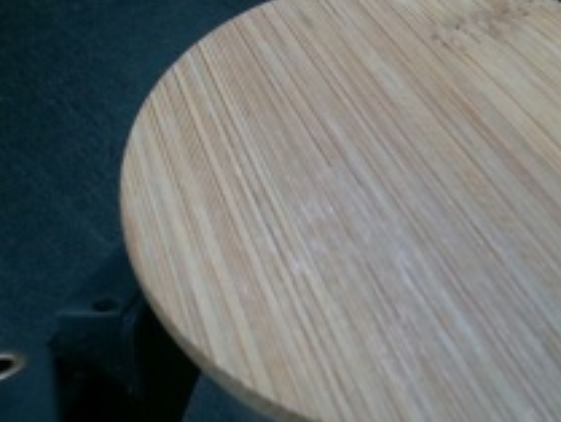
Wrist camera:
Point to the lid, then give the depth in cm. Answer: column 444, row 194, 6.3 cm
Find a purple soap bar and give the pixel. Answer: not in this picture
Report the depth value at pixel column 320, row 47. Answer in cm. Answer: 8.1 cm
